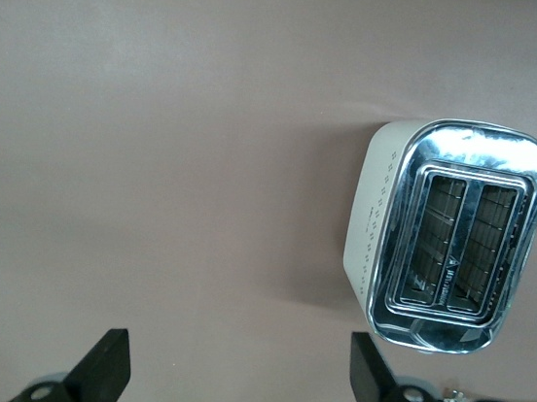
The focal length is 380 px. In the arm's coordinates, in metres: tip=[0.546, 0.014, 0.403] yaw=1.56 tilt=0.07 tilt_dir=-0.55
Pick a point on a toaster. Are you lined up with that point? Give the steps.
Toaster: pixel (450, 195)
Going straight down, the gripper lands at: (268, 194)
Error right in the picture: about 0.195 m
Error up in the picture: about 0.024 m
Picture right, in the arm's axes = (cos(yaw), sin(yaw)) = (cos(1.56), sin(1.56)) = (0.011, 1.000)
Picture up, in the arm's axes = (-sin(yaw), cos(yaw)) = (-1.000, 0.011)
Move = error right * picture right + error up * picture up = 0.195 * (0.011, 1.000) + 0.024 * (-1.000, 0.011) = (-0.022, 0.195) m
Goal = tip + move = (0.546, 0.014) + (-0.022, 0.195) = (0.524, 0.209) m
Distance to move = sqrt((-0.022)^2 + 0.195^2) = 0.196 m
Lined up (within 0.02 m)? 0.196 >= 0.02, so no
